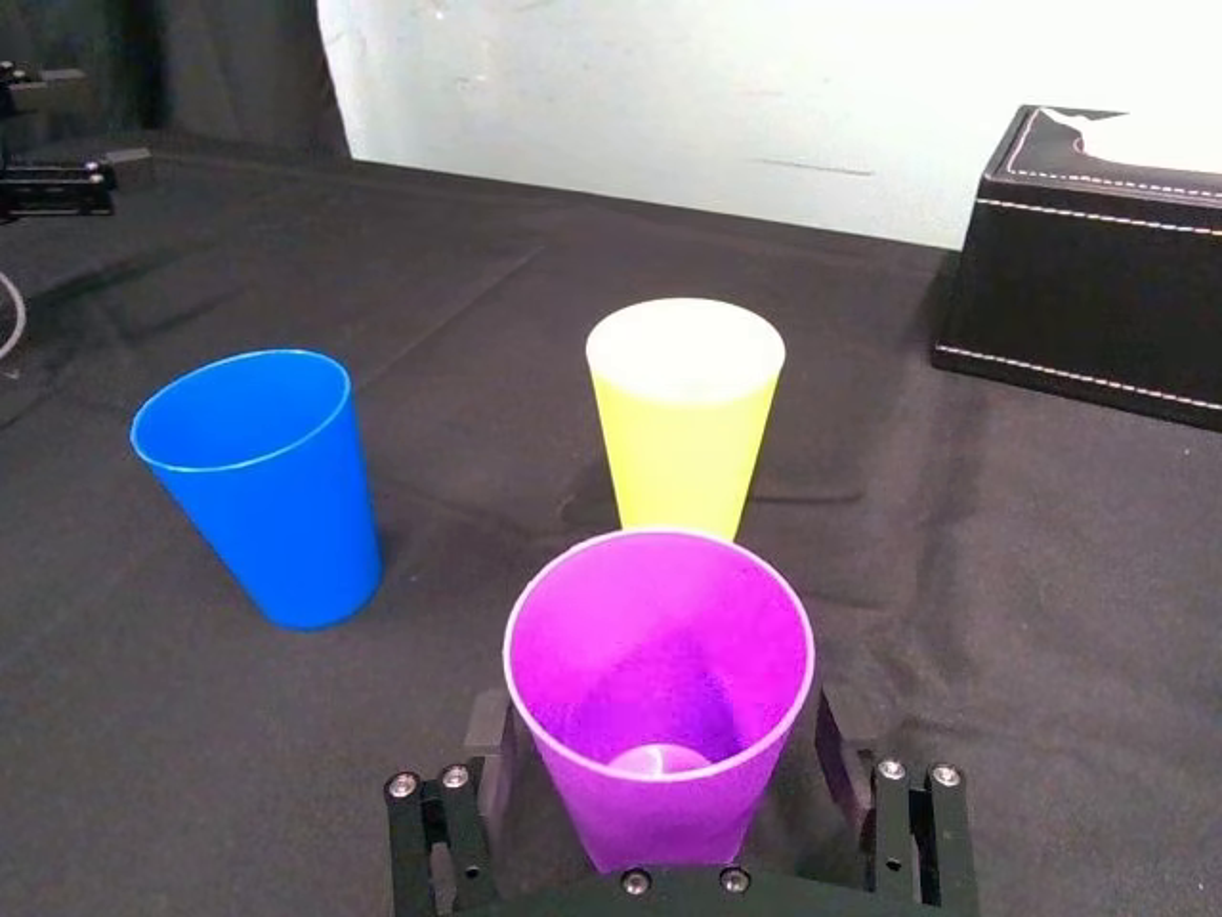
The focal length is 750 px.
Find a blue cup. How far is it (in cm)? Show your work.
Location: (252, 440)
Endpoints: (204, 365), (377, 584)
Size in the image = √((377 - 204)² + (584 - 365)²) = 279 px
Physical size ≈ 9.4 cm
Distance from the camera = focal length · physical size / size in the image = 750 · 9.4 / 279 = 25.3 cm
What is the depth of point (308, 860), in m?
0.203
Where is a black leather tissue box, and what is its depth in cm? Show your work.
Location: (1089, 276)
Endpoints: (1075, 396), (1128, 163)
Size in the image = √((1128 - 1075)² + (396 - 163)²) = 239 px
Physical size ≈ 10.1 cm
Distance from the camera = focal length · physical size / size in the image = 750 · 10.1 / 239 = 31.7 cm
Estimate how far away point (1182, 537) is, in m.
0.283
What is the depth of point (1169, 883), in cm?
19.1
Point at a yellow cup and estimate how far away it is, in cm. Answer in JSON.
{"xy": [684, 371], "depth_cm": 27.8}
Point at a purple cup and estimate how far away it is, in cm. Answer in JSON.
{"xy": [659, 648], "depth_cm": 19.9}
